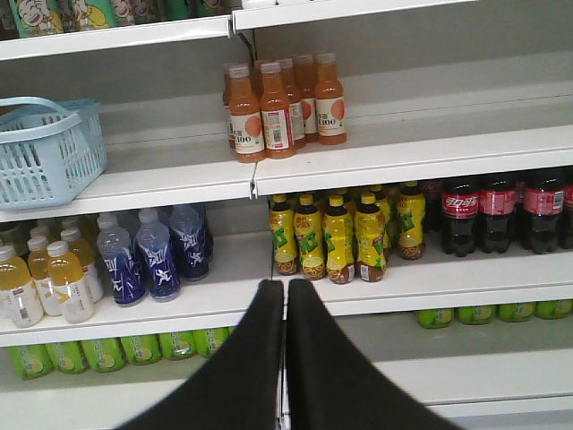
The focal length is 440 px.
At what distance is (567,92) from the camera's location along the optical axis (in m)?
1.103

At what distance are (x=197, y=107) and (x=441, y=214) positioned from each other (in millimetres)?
666

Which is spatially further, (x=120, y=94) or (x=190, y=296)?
(x=120, y=94)

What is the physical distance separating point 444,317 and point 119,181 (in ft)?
2.912

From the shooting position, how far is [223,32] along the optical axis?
29.07 inches

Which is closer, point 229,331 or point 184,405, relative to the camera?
point 184,405

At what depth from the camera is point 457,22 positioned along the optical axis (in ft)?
3.472

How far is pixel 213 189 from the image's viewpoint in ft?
2.818

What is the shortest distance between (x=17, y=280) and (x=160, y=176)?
0.385 m

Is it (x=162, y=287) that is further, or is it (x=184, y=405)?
(x=162, y=287)

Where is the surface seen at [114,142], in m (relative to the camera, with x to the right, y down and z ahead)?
(-0.450, -0.154, 1.182)

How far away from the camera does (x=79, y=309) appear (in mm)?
983

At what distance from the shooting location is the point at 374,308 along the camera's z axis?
950 millimetres

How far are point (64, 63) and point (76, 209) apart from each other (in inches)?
18.14

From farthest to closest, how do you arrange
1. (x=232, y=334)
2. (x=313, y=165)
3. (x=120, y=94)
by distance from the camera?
(x=120, y=94) > (x=313, y=165) > (x=232, y=334)

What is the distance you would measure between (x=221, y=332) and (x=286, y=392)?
3.664 ft

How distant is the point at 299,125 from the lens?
99.6 cm

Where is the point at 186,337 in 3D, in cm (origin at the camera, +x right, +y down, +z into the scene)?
(-26.0, 36.5, 119.1)

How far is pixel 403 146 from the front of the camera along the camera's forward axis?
0.934 meters

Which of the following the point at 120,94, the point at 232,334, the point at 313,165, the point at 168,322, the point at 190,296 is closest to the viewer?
the point at 232,334

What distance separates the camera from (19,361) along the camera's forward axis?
3.868 feet

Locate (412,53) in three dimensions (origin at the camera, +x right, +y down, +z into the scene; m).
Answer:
(0.314, -0.362, 1.089)

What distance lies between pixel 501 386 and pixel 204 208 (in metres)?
0.822
